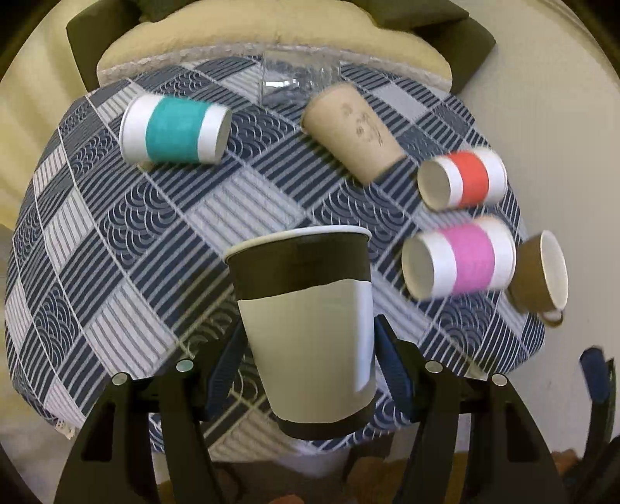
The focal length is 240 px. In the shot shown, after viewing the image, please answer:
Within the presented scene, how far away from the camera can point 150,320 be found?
156 mm

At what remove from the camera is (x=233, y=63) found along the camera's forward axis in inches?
10.11

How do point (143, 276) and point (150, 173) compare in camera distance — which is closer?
point (143, 276)

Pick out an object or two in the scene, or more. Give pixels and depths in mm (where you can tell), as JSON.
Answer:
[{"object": "patterned table", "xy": [163, 240], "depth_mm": 176}, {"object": "clear glass", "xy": [298, 78]}]

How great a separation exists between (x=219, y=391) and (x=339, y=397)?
47 mm

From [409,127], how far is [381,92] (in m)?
0.080

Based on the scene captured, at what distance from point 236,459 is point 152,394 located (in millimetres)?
139

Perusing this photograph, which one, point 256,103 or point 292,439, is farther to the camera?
point 256,103

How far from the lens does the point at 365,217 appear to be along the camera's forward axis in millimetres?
216

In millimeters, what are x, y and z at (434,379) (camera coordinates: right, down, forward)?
(41, 39, 64)

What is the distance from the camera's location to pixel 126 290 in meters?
0.158

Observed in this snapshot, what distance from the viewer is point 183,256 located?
17.6cm

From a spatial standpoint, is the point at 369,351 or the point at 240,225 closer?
the point at 369,351

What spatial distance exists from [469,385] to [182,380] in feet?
0.324

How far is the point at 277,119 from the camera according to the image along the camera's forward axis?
0.764 ft

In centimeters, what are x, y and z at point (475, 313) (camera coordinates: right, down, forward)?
(17.6, 5.7, 20.9)

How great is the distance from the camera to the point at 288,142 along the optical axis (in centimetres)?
22.5

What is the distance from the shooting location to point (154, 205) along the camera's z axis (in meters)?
0.182
